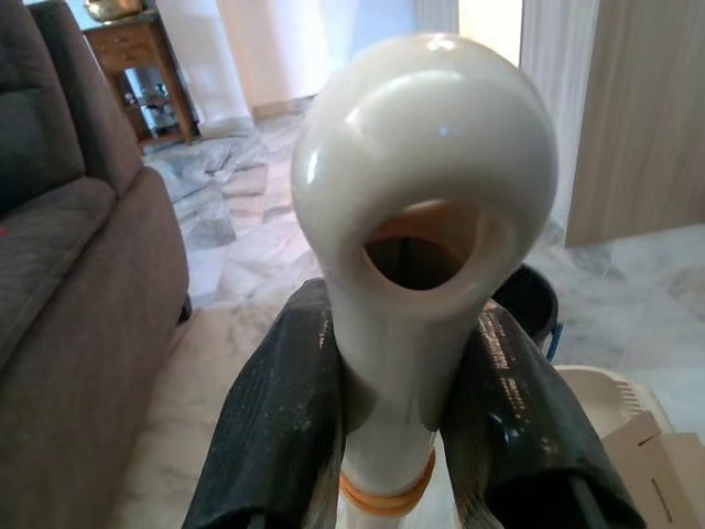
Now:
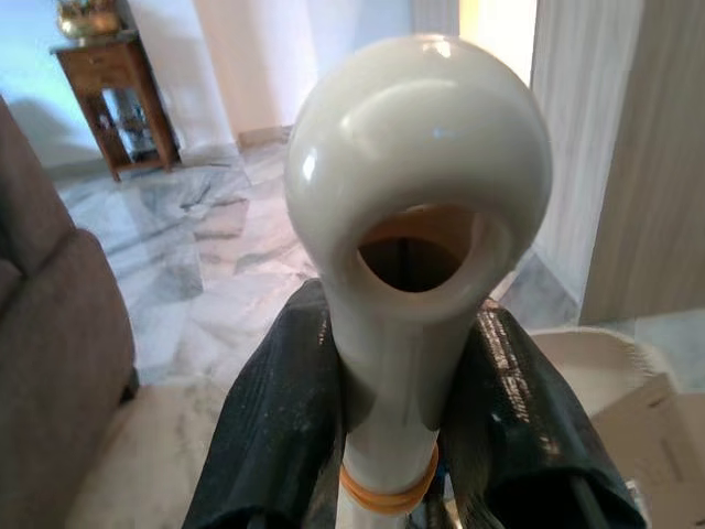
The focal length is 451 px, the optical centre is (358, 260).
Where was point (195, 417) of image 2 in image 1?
[242, 329]
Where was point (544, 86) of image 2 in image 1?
[533, 42]
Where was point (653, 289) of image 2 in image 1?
[627, 213]
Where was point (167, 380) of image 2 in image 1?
[215, 305]
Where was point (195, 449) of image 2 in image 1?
[246, 349]
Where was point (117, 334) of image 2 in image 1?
[178, 257]
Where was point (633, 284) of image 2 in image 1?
[610, 209]
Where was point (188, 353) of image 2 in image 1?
[230, 284]
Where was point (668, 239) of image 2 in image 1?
[637, 167]
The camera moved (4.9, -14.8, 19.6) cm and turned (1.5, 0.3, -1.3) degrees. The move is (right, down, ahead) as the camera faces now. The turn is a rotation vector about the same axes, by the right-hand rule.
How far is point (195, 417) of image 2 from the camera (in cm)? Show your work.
In image 1: (242, 329)
Lens distortion: small
Without the rotation = (242, 329) rotated by (-1.5, -0.3, 1.3) degrees = (237, 339)
Parallax in y = 339 - 417 = -78 px
Pixels from centre = 339 - 260 = 79 px
Depth = (focal length · move down - pixels from centre · move ahead) / parallax = (451 · (-14.8) - 79 · 19.6) / (-78) = (-6674.8 - 1548.4) / (-78) = -8223.2 / (-78) = 105.4 cm
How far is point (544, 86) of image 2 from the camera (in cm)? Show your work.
In image 1: (533, 42)
Lens distortion: small
Without the rotation = (533, 42) rotated by (-1.5, -0.3, 1.3) degrees = (533, 61)
Parallax in y = 61 - 86 = -25 px
Pixels from centre = 61 - 260 = -199 px
Depth = (focal length · move down - pixels from centre · move ahead) / parallax = (451 · (-14.8) - (-199) · 19.6) / (-25) = (-6674.8 - (-3900.4)) / (-25) = -2774.4 / (-25) = 111.0 cm
